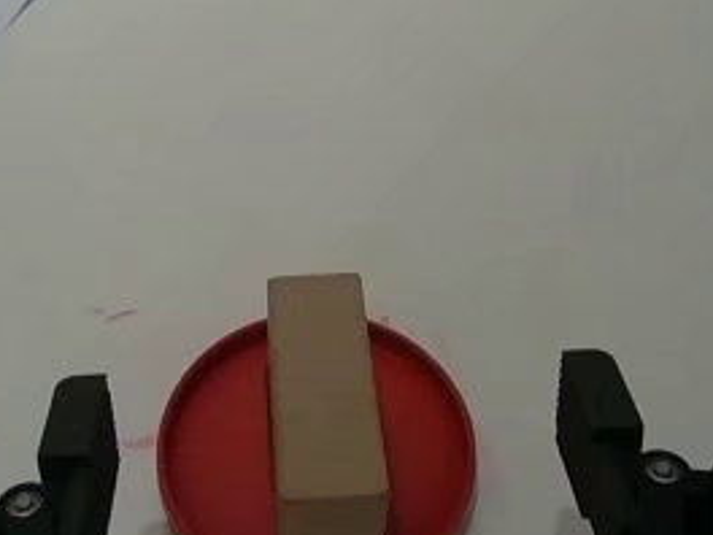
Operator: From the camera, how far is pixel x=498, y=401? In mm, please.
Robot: Roughly 242 millimeters.
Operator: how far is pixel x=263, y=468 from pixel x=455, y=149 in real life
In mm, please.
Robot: Roughly 111 millimeters.
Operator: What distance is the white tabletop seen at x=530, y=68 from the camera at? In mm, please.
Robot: Roughly 311 millimeters.
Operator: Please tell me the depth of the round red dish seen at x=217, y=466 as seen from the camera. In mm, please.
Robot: Roughly 222 millimeters.
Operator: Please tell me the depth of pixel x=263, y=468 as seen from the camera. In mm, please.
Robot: Roughly 221 millimeters.
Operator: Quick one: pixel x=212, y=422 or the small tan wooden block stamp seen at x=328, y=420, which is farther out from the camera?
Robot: Pixel x=212, y=422.
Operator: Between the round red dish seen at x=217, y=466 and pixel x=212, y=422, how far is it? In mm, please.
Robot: Roughly 10 millimeters.
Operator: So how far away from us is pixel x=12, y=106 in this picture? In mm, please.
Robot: Roughly 294 millimeters.
